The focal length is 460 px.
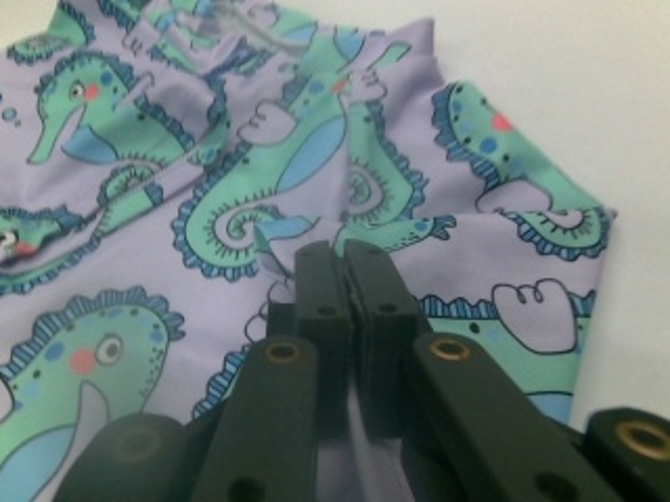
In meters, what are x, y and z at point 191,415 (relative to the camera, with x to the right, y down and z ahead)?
(-0.036, 0.041, 0.110)

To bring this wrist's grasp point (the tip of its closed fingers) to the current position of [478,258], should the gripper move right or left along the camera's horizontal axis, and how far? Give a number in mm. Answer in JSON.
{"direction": "right", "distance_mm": 42}

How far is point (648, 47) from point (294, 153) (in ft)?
0.543

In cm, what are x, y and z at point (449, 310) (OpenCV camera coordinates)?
(3.0, 1.6, 12.5)

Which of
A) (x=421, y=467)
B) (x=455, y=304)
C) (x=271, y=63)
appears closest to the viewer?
(x=421, y=467)

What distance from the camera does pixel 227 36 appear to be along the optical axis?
0.721 ft

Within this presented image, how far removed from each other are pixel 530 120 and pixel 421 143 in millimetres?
49

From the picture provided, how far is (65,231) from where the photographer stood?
0.160 m

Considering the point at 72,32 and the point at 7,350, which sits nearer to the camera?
the point at 7,350

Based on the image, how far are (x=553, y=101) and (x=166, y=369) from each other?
18.4 centimetres

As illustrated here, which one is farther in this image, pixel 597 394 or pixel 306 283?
pixel 597 394

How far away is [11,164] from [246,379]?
0.185 meters

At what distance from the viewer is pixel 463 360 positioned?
0.230 feet

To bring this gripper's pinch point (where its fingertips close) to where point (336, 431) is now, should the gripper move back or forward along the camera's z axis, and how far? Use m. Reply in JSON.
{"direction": "back", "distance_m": 0.030}

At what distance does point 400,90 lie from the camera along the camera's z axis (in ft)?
0.606

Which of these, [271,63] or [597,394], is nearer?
[597,394]

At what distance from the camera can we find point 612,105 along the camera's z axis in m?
0.193

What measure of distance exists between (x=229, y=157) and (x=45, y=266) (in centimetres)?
7.9

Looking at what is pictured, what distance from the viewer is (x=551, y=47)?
21.5 centimetres

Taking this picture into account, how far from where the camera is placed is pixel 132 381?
0.135m

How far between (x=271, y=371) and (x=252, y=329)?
0.067m

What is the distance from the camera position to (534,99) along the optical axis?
0.648 feet

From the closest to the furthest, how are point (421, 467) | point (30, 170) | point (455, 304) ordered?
1. point (421, 467)
2. point (455, 304)
3. point (30, 170)

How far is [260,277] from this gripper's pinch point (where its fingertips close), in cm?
4.5

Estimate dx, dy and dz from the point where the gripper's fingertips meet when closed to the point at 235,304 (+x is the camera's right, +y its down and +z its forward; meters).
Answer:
(-0.032, 0.011, 0.034)

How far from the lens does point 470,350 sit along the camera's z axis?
7.3 centimetres

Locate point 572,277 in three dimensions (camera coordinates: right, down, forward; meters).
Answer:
(0.067, 0.008, 0.135)
